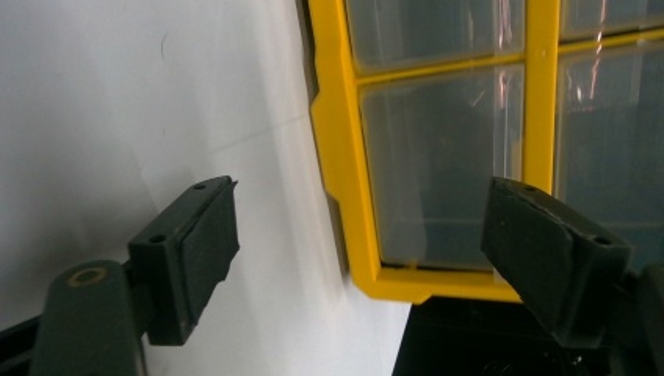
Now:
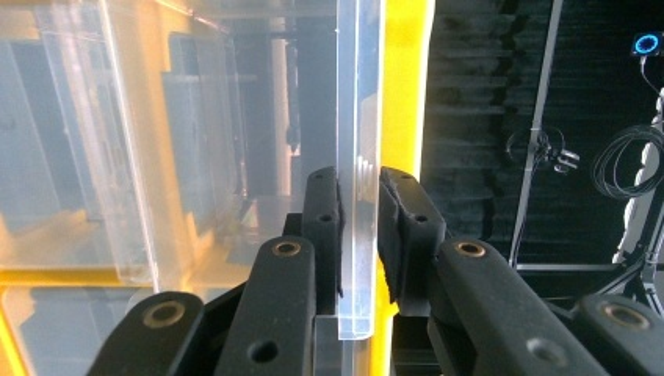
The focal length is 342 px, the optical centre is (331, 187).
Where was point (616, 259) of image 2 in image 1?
out of view
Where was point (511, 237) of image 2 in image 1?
out of view
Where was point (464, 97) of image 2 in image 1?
out of view
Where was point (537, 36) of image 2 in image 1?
out of view
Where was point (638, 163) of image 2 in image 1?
out of view
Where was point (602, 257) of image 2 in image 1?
out of view
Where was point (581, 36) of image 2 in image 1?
out of view
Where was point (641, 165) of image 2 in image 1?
out of view
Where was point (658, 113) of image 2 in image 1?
out of view
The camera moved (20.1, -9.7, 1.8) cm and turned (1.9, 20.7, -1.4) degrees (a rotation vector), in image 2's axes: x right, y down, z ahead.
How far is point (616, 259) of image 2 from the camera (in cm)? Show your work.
Match in image 1: out of view, so can't triangulate
Depth by eye: about 215.5 cm
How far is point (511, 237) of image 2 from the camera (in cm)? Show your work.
Match in image 1: out of view, so can't triangulate
Depth by eye: about 216.5 cm
